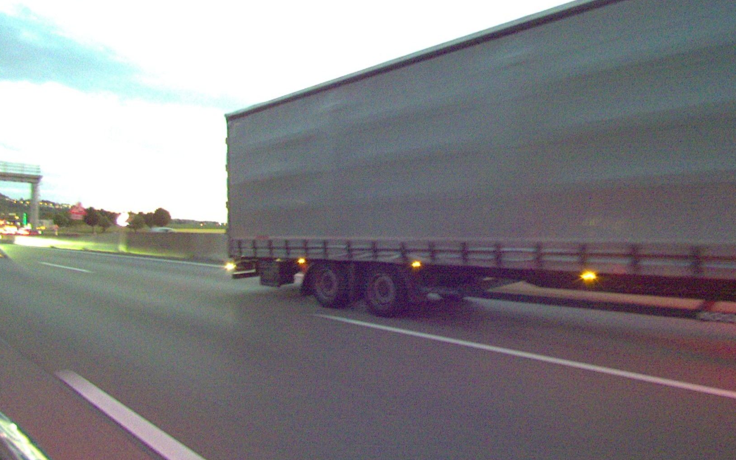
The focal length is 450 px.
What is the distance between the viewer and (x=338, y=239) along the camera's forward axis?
25.4 ft

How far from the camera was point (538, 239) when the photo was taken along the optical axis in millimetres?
5416

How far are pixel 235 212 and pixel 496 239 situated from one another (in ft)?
20.1

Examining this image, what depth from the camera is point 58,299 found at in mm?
9672

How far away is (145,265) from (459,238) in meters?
15.7

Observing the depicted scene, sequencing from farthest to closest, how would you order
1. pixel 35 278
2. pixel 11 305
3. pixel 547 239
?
1. pixel 35 278
2. pixel 11 305
3. pixel 547 239

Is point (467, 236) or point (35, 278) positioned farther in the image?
point (35, 278)

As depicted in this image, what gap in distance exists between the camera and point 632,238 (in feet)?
15.6

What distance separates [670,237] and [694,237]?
20 centimetres

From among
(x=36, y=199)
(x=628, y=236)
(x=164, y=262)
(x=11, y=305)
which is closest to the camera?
(x=628, y=236)

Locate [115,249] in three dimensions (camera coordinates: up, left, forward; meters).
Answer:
(-1.08, 14.61, 26.52)

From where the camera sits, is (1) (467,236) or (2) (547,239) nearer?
(2) (547,239)

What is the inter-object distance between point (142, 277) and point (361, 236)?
9.26 m

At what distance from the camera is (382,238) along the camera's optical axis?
709cm

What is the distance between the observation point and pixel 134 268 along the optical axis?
16967 millimetres

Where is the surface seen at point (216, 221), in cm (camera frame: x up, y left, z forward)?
(19, 347, 1046)

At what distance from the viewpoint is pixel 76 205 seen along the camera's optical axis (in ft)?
123

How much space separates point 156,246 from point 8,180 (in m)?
31.7

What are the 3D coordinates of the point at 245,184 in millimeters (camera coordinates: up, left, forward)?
(947, 2593, 9619)

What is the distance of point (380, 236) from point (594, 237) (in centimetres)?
315

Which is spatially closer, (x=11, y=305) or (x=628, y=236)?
(x=628, y=236)

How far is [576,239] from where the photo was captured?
5.10m

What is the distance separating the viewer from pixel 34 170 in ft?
146
